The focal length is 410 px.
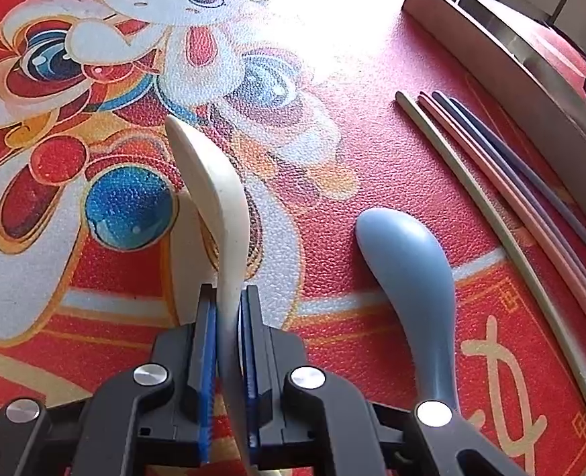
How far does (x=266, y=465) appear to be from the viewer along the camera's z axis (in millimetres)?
74

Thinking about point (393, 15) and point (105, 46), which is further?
point (393, 15)

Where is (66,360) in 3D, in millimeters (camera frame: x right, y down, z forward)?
(-66, 39, 107)

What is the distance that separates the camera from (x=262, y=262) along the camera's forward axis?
0.15 meters

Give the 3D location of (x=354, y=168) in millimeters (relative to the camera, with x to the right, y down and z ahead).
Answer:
(30, -33, 196)

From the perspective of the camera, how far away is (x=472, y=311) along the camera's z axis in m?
0.17

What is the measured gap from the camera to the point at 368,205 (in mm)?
184

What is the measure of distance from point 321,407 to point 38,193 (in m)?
0.13

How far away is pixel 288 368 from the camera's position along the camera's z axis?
9.1 cm

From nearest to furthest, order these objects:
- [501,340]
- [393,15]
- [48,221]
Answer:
[48,221], [501,340], [393,15]

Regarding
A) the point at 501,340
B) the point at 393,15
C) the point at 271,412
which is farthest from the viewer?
the point at 393,15

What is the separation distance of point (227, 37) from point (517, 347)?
0.23 metres

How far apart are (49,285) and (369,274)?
0.12 metres

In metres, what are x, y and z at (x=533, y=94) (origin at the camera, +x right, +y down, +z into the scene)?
(0.190, -0.101, 0.266)

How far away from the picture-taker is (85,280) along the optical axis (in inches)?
4.85

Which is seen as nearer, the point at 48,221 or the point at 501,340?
the point at 48,221

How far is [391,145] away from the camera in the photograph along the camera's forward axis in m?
0.22

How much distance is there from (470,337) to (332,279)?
0.220 feet

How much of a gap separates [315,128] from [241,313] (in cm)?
12.1

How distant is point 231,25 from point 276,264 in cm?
17.6

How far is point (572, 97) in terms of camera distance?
30.4 cm

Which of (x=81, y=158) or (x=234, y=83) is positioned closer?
(x=81, y=158)

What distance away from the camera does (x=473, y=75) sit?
31.6cm
